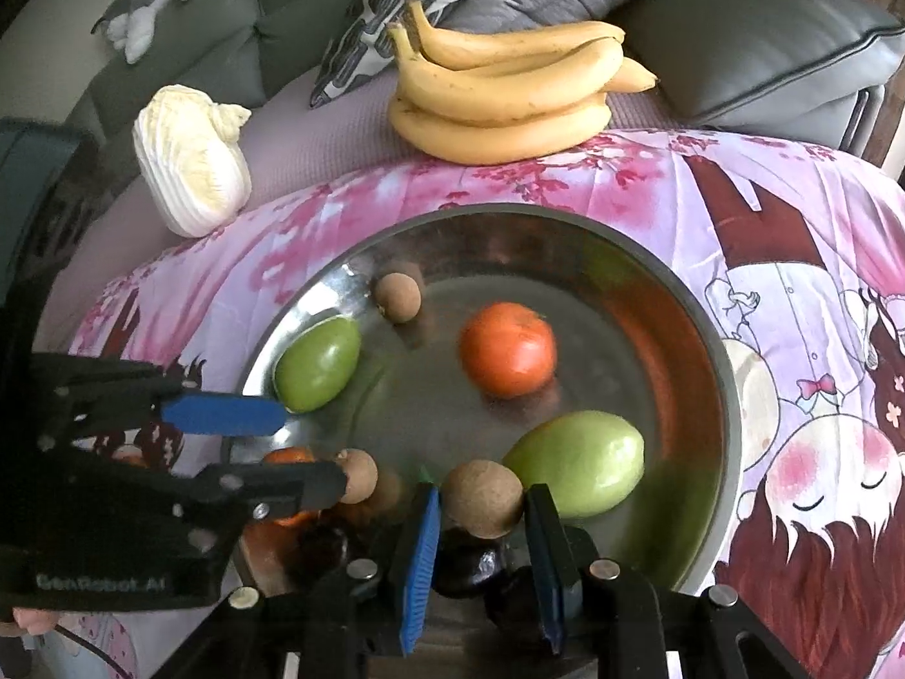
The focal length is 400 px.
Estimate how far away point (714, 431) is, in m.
0.130
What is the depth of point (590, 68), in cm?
20.1
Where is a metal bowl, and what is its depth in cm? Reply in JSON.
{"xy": [643, 356], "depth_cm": 17.0}
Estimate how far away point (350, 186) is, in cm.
29.0
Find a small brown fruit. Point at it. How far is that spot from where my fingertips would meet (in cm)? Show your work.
Where the fingertips would meet: pixel (480, 499), depth ≈ 12.9 cm
Small brown fruit: pixel (396, 292), depth ≈ 20.6 cm
Forward = object depth - fingertip depth = 20.6 - 12.9 = 7.7 cm
Right of the fingertips ≈ -4.5 cm
Down from the fingertips ≈ -8.9 cm
Total distance = √(forward² + right² + down²) = √(7.7² + (-4.5)² + (-8.9)²) = 12.6 cm
